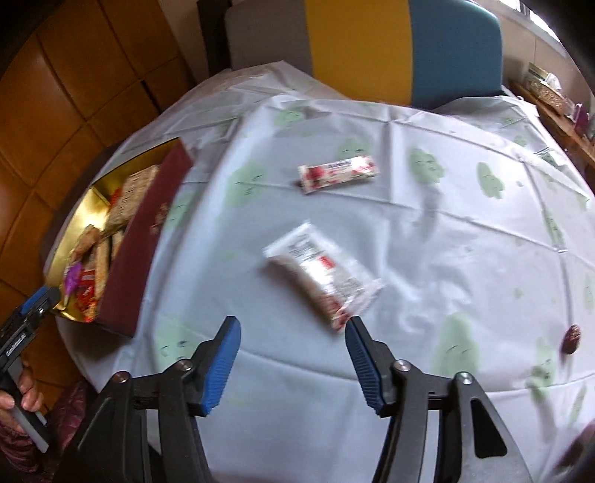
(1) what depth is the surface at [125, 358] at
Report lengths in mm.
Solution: It's roughly 178 mm from the lens.
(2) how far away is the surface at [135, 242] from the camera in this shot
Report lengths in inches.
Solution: Close to 8 in.
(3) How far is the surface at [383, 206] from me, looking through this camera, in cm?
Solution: About 21 cm from the camera.
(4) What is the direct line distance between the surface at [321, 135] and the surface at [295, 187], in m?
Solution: I'd say 0.10 m.
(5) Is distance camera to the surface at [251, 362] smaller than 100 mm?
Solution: Nope
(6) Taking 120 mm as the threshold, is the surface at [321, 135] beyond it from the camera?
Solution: Yep
